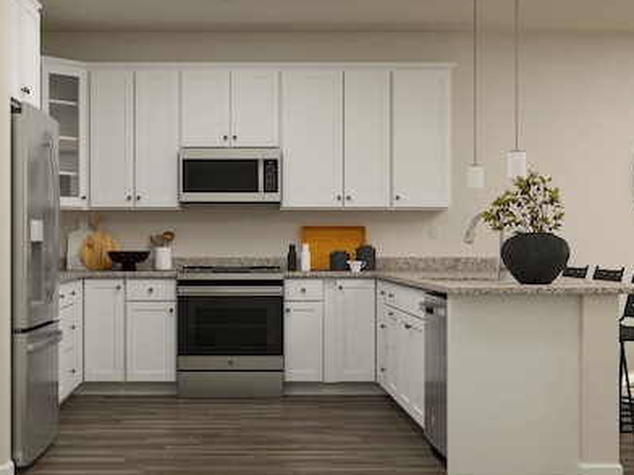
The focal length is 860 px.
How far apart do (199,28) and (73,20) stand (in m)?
0.96

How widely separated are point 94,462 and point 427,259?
348 cm

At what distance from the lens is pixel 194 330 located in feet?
20.1

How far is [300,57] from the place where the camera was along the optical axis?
683 cm

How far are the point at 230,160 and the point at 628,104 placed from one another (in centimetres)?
321

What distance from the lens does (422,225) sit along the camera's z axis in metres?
6.96

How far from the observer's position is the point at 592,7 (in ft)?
20.7

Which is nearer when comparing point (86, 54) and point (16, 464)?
point (16, 464)

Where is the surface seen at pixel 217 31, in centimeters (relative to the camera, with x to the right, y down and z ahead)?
(-78, -162, 675)

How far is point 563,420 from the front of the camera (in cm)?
413

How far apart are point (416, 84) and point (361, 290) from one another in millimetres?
1601

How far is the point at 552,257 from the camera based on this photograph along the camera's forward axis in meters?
4.21

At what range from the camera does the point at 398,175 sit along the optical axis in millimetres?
6568

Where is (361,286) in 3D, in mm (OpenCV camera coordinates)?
(321, 359, 6347)

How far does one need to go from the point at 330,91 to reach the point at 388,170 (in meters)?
0.74

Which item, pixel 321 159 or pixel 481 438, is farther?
pixel 321 159

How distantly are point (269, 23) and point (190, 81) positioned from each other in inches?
29.3

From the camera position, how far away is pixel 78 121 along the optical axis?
20.7ft

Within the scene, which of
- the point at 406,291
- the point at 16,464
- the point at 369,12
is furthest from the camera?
the point at 369,12

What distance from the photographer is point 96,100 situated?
251 inches

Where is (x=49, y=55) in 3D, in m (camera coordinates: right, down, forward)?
(-2.11, -1.44, 6.70)

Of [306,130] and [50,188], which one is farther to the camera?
[306,130]

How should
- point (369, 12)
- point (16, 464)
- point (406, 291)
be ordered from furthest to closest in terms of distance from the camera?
point (369, 12)
point (406, 291)
point (16, 464)
